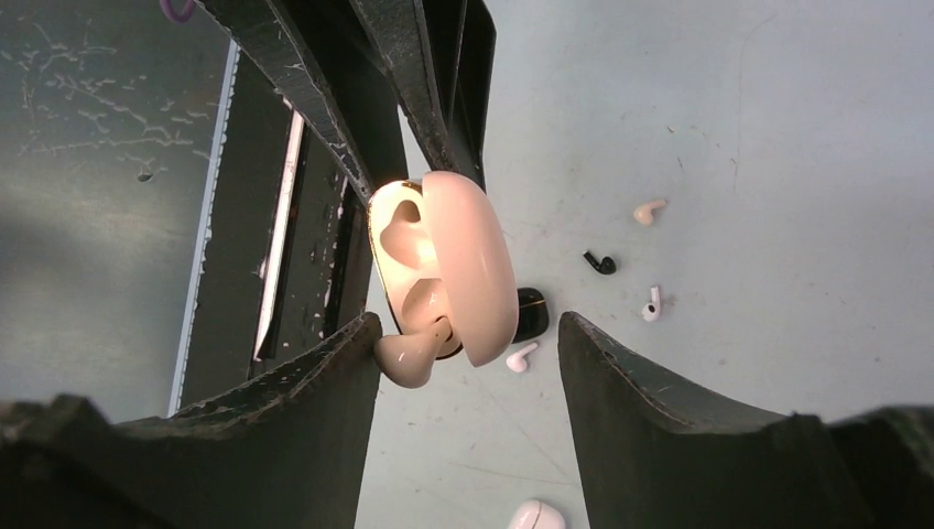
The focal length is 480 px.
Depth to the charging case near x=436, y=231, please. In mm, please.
112 mm
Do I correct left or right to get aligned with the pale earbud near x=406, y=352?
left
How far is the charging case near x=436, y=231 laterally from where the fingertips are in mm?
left 7 mm
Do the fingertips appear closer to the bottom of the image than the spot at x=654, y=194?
yes
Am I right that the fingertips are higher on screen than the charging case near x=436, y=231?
no
